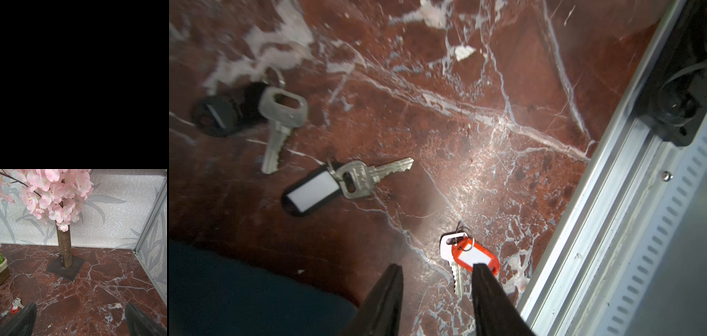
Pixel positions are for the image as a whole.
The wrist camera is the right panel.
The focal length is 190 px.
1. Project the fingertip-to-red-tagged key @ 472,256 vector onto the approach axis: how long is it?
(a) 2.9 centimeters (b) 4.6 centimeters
b
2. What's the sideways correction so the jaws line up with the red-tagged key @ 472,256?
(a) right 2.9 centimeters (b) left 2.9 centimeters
a
